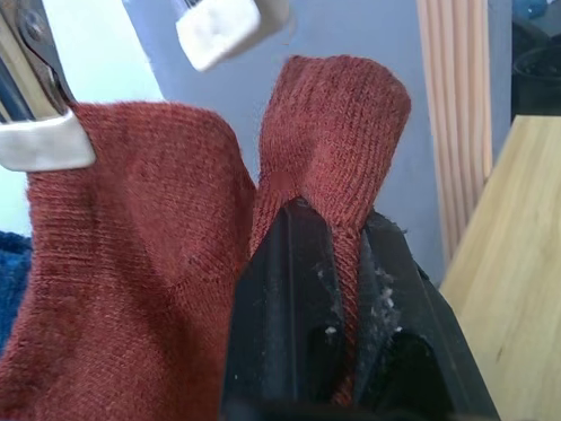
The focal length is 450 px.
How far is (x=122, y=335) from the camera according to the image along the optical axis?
0.312ft

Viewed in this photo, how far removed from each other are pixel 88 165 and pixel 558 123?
40.3 centimetres

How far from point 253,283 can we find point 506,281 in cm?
25.8

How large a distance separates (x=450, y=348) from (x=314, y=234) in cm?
2.7

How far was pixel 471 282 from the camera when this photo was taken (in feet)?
0.95

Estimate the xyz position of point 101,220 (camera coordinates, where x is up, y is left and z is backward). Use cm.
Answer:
(-0.2, 3.7, -9.2)

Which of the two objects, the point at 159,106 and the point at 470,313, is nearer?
the point at 159,106

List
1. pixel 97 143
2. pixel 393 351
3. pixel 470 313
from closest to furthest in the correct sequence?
pixel 393 351
pixel 97 143
pixel 470 313

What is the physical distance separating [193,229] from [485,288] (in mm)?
241

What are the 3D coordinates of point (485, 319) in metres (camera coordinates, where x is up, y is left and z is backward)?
(-0.066, -0.124, -0.267)

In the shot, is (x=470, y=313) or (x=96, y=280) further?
(x=470, y=313)

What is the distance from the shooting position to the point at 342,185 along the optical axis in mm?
81

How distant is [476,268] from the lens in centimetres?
29.5

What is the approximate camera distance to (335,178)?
0.268 ft

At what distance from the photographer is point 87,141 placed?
0.278 ft

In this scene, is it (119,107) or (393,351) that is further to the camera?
(119,107)

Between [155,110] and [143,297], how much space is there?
0.04 m

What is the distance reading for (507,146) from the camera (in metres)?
0.38

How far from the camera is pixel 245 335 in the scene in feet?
0.21

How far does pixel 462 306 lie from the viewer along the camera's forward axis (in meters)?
0.28

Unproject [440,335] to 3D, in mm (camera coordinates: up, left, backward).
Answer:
(-18, -23, -64)

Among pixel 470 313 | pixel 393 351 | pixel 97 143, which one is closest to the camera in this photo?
pixel 393 351
